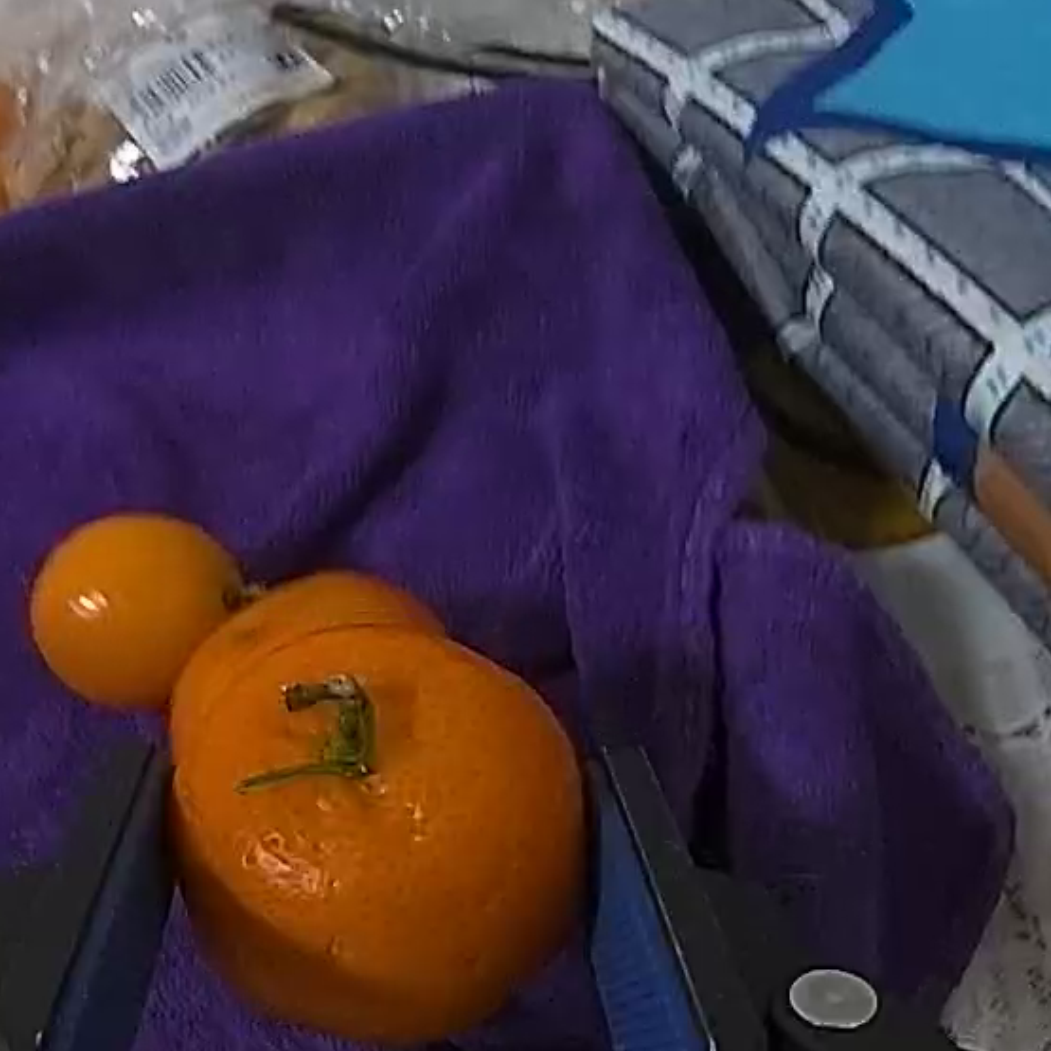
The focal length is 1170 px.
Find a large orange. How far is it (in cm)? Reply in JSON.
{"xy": [379, 800], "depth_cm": 10.1}
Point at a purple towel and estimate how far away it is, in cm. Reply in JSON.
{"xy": [432, 347], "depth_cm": 22.3}
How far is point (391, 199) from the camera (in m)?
0.240
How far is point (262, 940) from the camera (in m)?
0.100
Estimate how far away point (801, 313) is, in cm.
19.2
